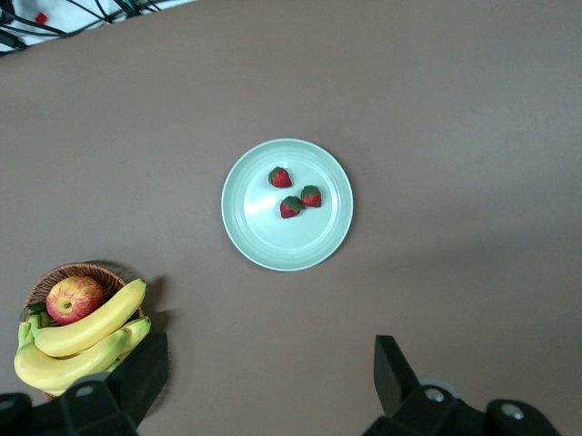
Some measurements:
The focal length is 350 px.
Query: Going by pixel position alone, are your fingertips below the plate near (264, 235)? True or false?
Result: True.
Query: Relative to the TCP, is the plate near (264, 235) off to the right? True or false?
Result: false
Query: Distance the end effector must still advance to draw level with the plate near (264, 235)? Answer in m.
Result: 0.391m ahead.
